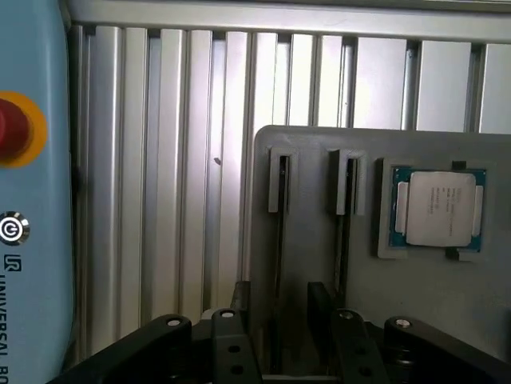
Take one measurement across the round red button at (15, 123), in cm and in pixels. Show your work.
True size ≈ 2.4 cm
Endpoints: (15, 105), (15, 157)
Size in the image = 157 − 105 = 52 px
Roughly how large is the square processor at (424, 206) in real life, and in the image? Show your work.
True size ≈ 5.2 cm
Endpoints: (391, 205), (482, 210)
Size in the image = √((482 − 391)² + (210 − 205)²) = 91 px
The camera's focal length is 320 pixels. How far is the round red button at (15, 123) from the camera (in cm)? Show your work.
Depth = focal length × true size / size in the image = 320 × 2.4 / 52 = 14.8 cm
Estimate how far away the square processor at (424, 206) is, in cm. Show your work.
Depth = focal length × true size / size in the image = 320 × 5.2 / 91 = 18.3 cm
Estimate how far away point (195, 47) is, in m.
0.196
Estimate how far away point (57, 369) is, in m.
0.170
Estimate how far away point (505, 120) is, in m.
0.194
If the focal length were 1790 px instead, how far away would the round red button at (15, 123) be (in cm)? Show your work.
Depth = focal length × true size / size in the image = 1790 × 2.4 / 52 = 82.6 cm
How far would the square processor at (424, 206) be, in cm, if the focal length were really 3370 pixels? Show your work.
Depth = focal length × true size / size in the image = 3370 × 5.2 / 91 = 192.6 cm
